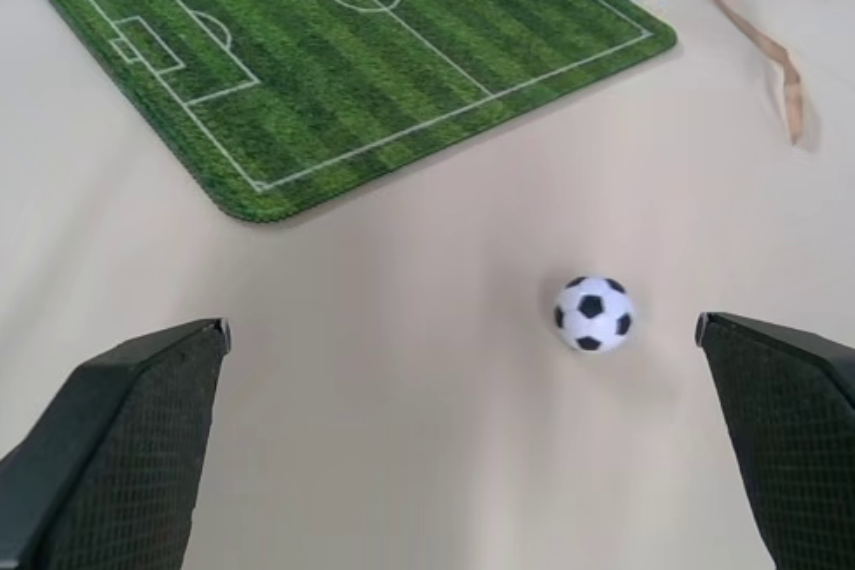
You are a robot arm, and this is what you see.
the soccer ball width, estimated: 21 mm
